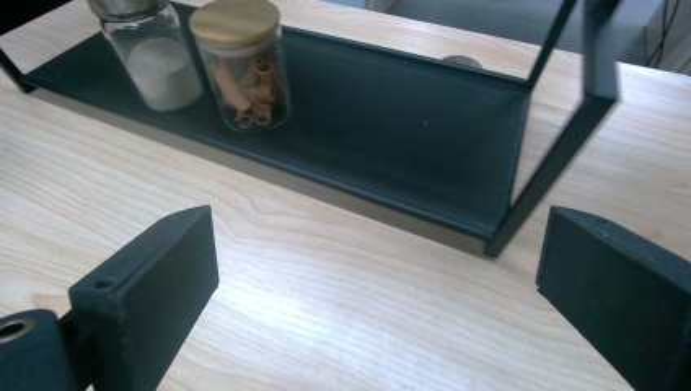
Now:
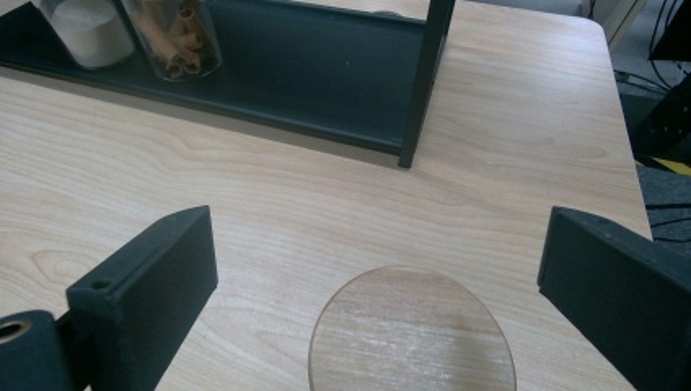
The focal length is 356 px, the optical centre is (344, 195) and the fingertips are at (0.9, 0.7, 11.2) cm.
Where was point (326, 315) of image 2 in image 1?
out of view
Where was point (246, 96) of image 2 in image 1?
[318, 156]
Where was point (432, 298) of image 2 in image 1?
out of view
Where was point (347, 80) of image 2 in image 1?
[427, 144]
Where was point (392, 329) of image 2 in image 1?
out of view
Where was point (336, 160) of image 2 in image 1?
[414, 240]
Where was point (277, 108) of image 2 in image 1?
[352, 173]
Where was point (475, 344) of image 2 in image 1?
out of view
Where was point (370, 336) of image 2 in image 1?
out of view
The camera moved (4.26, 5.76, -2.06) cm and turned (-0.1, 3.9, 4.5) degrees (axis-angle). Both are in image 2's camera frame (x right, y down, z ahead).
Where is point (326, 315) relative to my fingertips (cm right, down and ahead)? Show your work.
Match in image 1: out of view, so can't triangulate
Depth by eye ≈ 12.4 cm
Right of the camera = (x - centre x) · depth / focal length = (326 - 344) · 12.4 / 356 = -0.6 cm
Down from the camera = (y - centre y) · depth / focal length = (315 - 195) · 12.4 / 356 = 4.2 cm
Offset = (right, down, depth) - fingertips = (-0.6, 4.2, 12.4) - (0.9, 0.7, 11.2) = (-1.5, 3.5, 1.2) cm
Between the fingers? no
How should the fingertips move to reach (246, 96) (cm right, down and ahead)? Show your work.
Match in image 1: (318, 156)
Lens distortion: small
Corrected for the turn = (318, 156) rotated by (0.1, -3.9, -4.5) degrees = (290, 158)
Parallax in y = 158 - 96 = 62 px
Pixels from centre = 158 - 195 = -37 px
Depth = (focal length · move down - pixels from centre · move ahead) / parallax = (356 · 5.76 - (-37) · (-2.06)) / 62 = (2050.56 - 76.22) / 62 = 1974.34 / 62 = 31.8 cm
Right of the camera = (x - centre x) · depth / focal length = (246 - 344) · 31.8 / 356 = -8.8 cm
Down from the camera = (y - centre y) · depth / focal length = (96 - 195) · 31.8 / 356 = -8.8 cm
Offset = (right, down, depth) - fingertips = (-8.8, -8.8, 31.8) - (0.9, 0.7, 11.2) = (-9.7, -9.5, 20.6) cm
Between the fingers? no
